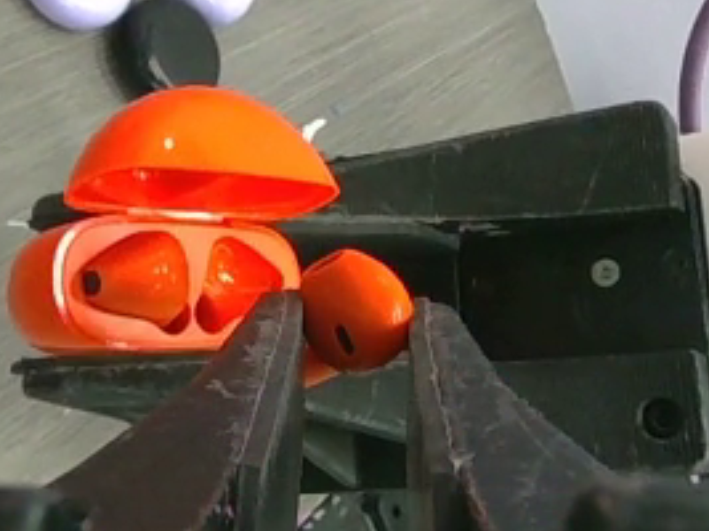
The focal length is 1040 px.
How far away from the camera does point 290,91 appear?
1.649 feet

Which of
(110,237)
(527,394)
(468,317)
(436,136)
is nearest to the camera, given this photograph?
(110,237)

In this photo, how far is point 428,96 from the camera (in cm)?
59.4

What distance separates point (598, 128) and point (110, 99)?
10.46 inches

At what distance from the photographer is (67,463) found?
384 mm

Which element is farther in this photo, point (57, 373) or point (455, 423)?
point (57, 373)

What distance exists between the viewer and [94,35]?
41.5cm

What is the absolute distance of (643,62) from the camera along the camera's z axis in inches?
28.78

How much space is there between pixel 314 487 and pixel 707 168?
107mm

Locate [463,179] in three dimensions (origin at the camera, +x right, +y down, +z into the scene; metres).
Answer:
(0.021, -0.017, 0.200)

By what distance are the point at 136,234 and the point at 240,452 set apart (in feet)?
0.239

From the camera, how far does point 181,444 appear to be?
0.300ft

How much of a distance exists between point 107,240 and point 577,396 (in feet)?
0.304

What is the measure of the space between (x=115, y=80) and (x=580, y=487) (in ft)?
1.214

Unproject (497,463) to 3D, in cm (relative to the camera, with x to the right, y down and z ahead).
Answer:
(1.2, 1.6, 8.8)

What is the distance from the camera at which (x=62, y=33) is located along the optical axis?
0.404m

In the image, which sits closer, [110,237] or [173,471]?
[173,471]

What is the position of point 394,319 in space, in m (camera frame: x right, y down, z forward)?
(0.005, 0.007, 0.133)

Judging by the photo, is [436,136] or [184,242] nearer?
[184,242]

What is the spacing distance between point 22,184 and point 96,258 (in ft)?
0.804

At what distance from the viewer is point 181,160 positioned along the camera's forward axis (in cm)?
15.1

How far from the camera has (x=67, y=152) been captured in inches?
15.72

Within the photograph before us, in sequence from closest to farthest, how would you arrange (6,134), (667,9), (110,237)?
(110,237), (6,134), (667,9)
